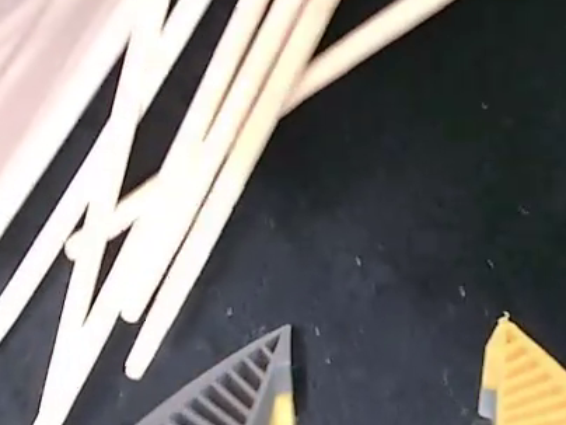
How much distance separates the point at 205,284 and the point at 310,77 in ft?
0.184

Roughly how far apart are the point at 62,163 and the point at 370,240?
0.076 meters

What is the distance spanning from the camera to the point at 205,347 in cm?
16.2

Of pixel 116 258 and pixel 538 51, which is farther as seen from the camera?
pixel 116 258

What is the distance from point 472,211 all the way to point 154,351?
87 mm

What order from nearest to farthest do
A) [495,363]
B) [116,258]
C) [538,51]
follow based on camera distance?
[495,363], [538,51], [116,258]

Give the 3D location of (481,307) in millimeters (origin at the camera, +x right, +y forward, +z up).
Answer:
(47, 148, -23)

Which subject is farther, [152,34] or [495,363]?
[152,34]

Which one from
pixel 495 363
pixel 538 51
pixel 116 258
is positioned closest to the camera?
pixel 495 363

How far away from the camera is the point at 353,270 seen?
15.1cm

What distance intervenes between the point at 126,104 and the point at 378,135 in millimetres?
59

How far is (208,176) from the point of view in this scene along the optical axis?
15.2cm

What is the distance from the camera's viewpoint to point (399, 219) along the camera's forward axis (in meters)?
0.147

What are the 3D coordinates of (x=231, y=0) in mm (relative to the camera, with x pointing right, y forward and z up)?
(-11, 144, 46)

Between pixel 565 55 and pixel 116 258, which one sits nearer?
pixel 565 55

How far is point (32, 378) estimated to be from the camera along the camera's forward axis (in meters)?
0.173

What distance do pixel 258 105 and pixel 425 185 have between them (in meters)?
0.042

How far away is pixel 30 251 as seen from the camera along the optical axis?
0.165 m

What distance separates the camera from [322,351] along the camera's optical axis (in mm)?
157

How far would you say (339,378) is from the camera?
0.158m

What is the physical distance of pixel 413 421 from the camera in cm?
15.7

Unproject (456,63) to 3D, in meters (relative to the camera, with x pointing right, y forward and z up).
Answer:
(0.038, 0.138, 0.032)
